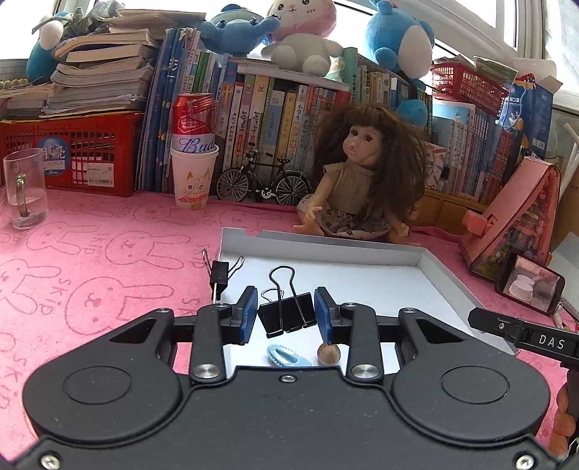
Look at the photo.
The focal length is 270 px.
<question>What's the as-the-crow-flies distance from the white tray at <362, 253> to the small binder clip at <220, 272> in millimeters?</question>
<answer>203 millimeters</answer>
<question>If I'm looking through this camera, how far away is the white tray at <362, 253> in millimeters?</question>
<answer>355 millimeters</answer>
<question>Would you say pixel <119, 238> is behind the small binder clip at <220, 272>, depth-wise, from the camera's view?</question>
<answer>yes</answer>
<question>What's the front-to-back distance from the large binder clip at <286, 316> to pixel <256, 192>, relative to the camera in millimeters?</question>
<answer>343 millimeters</answer>
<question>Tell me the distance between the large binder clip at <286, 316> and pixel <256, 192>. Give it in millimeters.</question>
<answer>366 millimeters</answer>
